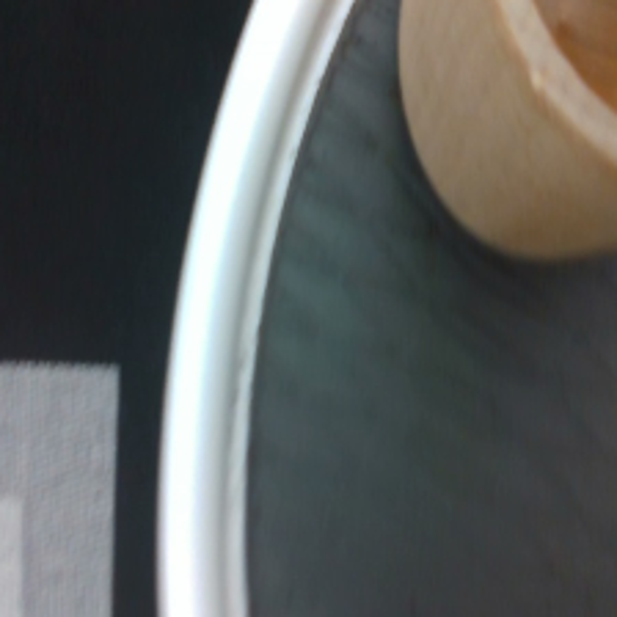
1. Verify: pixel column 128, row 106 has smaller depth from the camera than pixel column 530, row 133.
No.
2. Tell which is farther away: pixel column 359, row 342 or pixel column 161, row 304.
pixel column 161, row 304
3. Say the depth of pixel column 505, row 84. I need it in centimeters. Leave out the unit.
8.1
